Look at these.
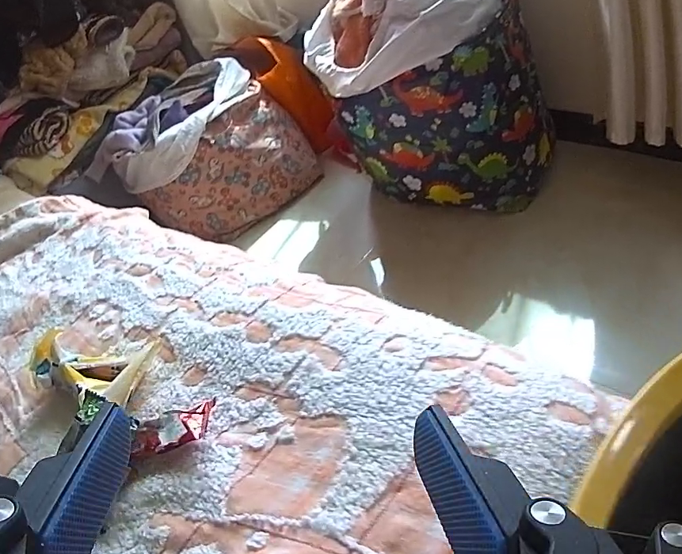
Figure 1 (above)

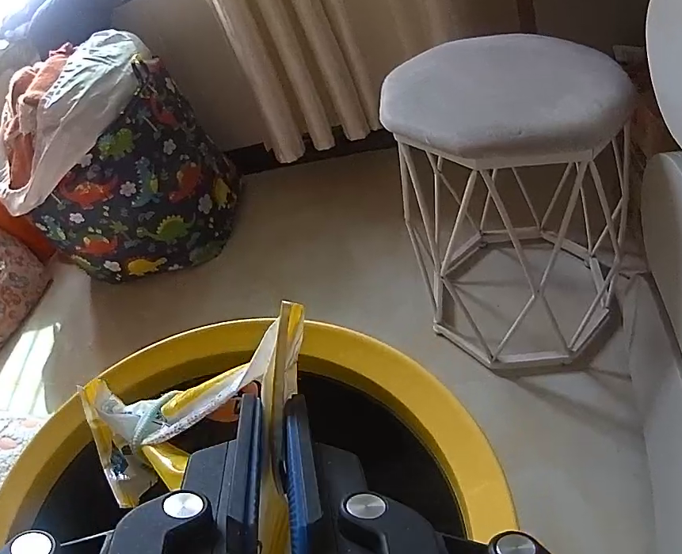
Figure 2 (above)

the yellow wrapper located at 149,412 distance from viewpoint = 14.8 cm.
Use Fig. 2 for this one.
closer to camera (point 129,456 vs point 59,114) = Point 129,456.
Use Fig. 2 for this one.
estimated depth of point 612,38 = 95.4 cm.
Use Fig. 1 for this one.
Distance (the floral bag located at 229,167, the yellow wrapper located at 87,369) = 106.6 cm.
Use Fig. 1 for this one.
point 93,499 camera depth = 8.6 cm.
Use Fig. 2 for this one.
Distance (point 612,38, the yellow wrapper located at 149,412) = 126.3 cm.
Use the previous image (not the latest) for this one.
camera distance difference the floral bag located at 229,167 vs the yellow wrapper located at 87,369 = 99.2 cm.
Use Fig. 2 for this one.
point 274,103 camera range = 110.5 cm.
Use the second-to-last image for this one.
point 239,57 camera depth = 145.6 cm.
